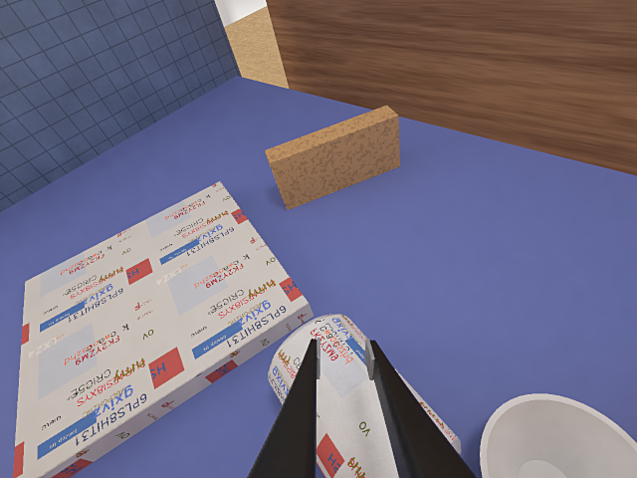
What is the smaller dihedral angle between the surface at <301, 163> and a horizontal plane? 90 deg.
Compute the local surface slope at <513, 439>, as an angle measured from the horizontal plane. 60 deg.
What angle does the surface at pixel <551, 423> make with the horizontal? 61 deg.
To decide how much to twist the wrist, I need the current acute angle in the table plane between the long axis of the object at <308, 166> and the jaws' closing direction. 20 deg.
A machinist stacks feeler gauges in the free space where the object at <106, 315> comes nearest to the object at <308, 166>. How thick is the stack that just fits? 49 millimeters.
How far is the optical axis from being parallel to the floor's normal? 43 deg.
